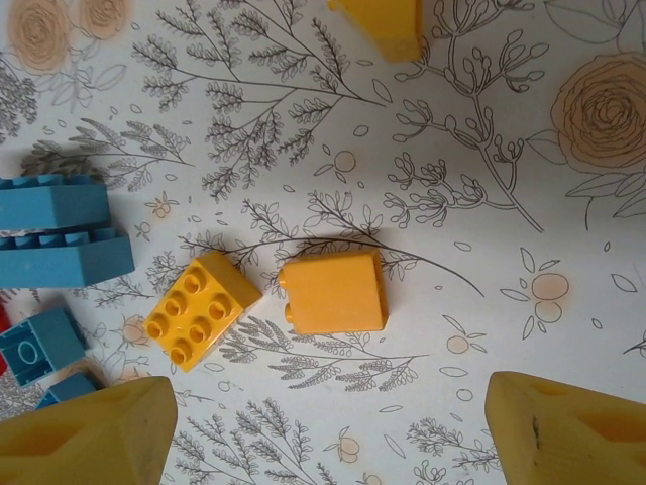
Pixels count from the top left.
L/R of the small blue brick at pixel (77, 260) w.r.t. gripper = left
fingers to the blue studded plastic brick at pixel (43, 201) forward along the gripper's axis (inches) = 4
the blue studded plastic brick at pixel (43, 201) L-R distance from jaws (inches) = left by 5
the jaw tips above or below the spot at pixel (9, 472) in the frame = above
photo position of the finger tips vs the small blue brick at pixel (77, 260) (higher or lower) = lower
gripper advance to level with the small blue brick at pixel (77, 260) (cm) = 9
